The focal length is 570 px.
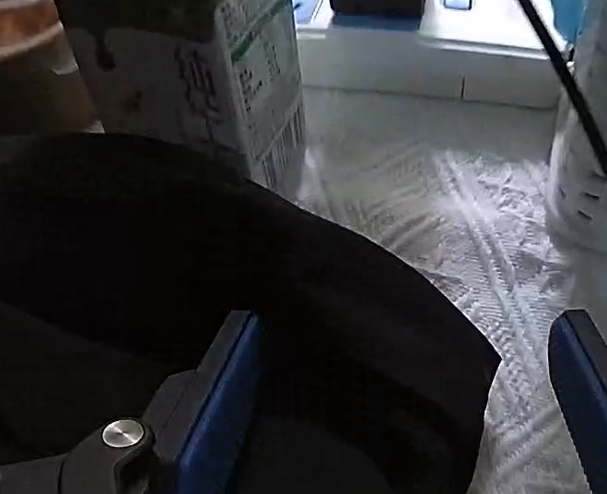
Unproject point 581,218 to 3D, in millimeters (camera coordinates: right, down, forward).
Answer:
(85, -7, 159)

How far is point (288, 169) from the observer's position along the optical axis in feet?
0.642

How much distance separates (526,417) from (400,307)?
5.0 centimetres

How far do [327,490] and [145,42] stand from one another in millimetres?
122

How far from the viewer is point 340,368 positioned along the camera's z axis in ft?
0.402

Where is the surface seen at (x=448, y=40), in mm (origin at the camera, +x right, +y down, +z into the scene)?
(52, -76, 195)

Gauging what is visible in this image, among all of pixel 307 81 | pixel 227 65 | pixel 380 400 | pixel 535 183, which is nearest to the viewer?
pixel 380 400

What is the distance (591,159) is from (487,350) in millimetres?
60

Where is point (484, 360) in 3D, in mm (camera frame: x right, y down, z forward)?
(43, 29, 132)

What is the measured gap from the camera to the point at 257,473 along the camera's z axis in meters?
0.109

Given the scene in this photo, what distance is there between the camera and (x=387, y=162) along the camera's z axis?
7.69 inches

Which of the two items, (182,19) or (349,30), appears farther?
(349,30)

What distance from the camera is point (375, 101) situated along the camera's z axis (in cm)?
21.3

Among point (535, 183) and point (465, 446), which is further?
point (535, 183)

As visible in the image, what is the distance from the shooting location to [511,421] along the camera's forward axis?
139mm

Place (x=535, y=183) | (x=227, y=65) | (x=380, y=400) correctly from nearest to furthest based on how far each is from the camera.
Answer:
(x=380, y=400) → (x=227, y=65) → (x=535, y=183)

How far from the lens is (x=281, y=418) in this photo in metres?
0.119

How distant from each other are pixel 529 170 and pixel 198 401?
0.144 metres

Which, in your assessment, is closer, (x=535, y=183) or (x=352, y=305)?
(x=352, y=305)

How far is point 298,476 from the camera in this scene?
0.110 metres

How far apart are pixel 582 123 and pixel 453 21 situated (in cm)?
9.6

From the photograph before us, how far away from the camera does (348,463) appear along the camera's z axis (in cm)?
11.3

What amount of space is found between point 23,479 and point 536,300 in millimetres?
141
